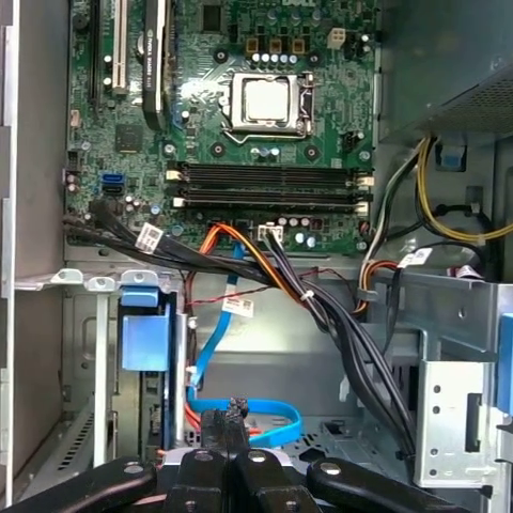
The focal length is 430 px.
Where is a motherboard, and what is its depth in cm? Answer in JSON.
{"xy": [221, 111], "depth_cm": 33.6}
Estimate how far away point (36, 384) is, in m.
0.285
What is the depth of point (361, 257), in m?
0.349
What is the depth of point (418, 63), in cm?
28.9
